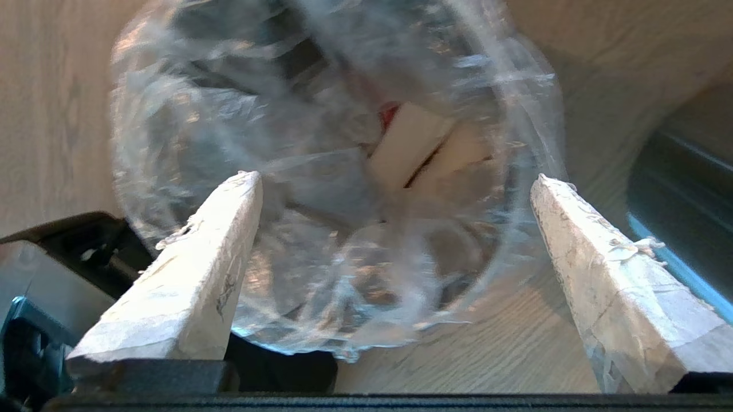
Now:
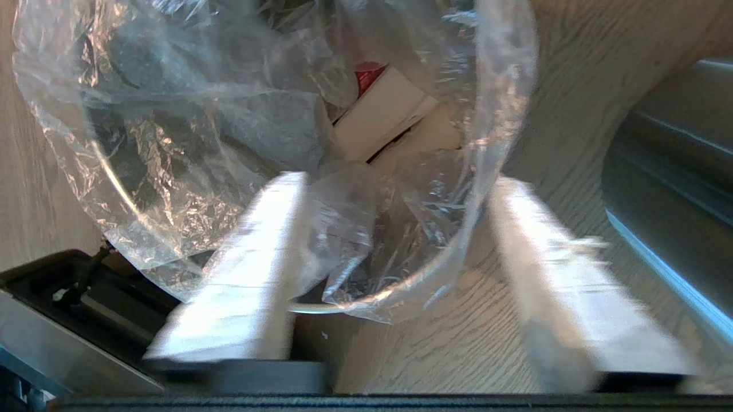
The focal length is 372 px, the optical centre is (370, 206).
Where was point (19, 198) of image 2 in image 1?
[38, 156]
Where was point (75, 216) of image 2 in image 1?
[94, 178]
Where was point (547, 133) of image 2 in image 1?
[578, 135]
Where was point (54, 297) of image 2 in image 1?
[82, 257]
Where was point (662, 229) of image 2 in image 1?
[689, 238]
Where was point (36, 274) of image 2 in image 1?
[67, 232]
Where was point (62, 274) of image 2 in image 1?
[90, 236]
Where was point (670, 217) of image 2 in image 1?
[700, 228]
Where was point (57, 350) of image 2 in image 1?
[86, 308]
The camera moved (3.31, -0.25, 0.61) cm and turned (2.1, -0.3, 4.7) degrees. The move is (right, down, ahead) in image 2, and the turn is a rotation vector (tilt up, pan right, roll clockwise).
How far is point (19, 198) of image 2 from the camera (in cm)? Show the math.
Match in image 1: (38, 156)
Lens distortion: small
Corrected for the turn = (38, 156) rotated by (-2.1, 0.3, -4.7) degrees = (40, 197)
Shift in x = 40 - 19 = 21 px
Pixels from centre = 40 - 370 = -330 px
Depth = (focal length * move right - pixels from centre * move ahead) / shift = (372 * 3.31 - (-330) * 0.61) / 21 = (1231.32 - (-201.3)) / 21 = 1432.62 / 21 = 68.2 cm
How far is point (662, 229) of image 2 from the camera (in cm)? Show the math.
Match in image 1: (689, 238)
Lens distortion: small
Corrected for the turn = (689, 238) rotated by (-2.1, 0.3, -4.7) degrees = (695, 225)
Shift in x = 695 - 662 = 33 px
Pixels from centre = 695 - 370 = 325 px
Depth = (focal length * move right - pixels from centre * move ahead) / shift = (372 * 3.31 - 325 * 0.61) / 33 = (1231.32 - 198.25) / 33 = 1033.07 / 33 = 31.3 cm
